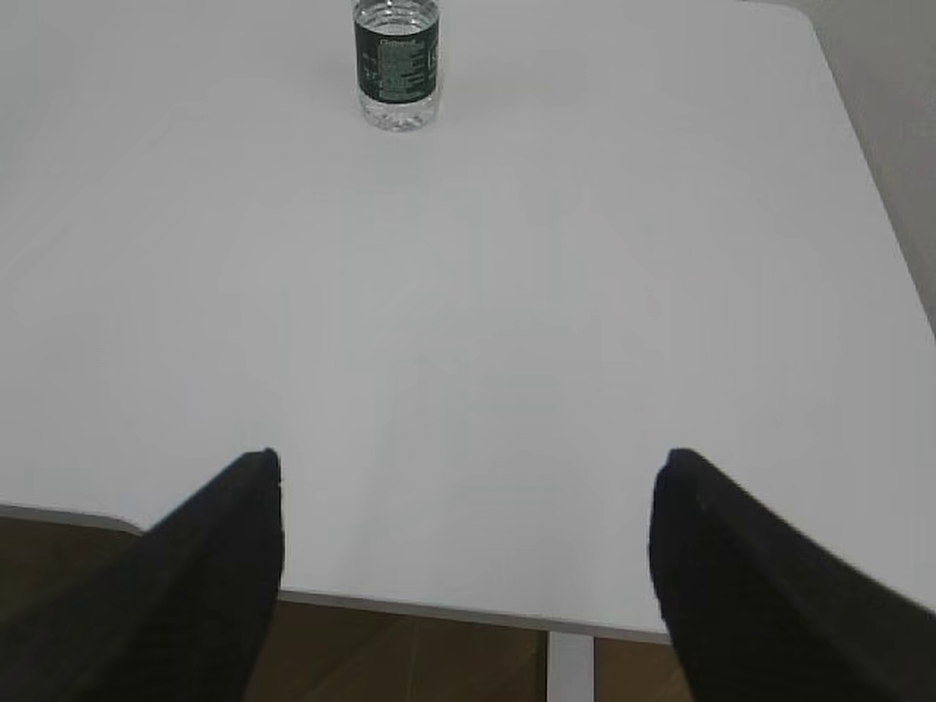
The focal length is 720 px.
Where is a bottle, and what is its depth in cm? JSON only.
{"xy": [397, 66], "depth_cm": 49.9}
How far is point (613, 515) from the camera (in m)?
0.359
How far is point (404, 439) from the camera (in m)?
0.379
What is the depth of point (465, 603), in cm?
32.7
